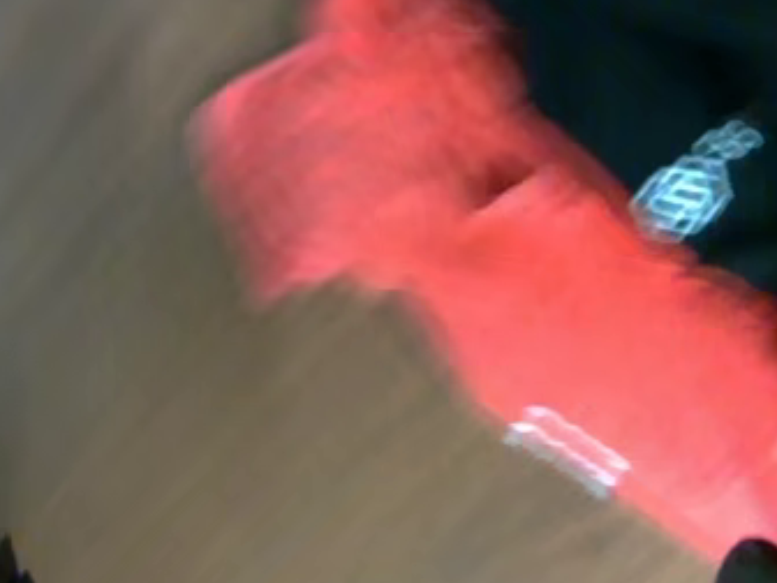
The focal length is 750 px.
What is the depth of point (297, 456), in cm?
34.2
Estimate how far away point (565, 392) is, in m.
0.268
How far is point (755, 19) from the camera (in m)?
0.238
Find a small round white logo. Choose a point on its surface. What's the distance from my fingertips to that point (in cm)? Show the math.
Where the fingertips would meet: at (366, 574), depth ≈ 9.5 cm
Small round white logo: at (697, 181), depth ≈ 24.8 cm
Forward = object depth - fingertip depth = 24.8 - 9.5 = 15.3 cm
Right of the fingertips ≈ 10.9 cm
Down from the fingertips ≈ -7.3 cm
Total distance = √(forward² + right² + down²) = √(15.3² + 10.9² + (-7.3)²) = 20.2 cm
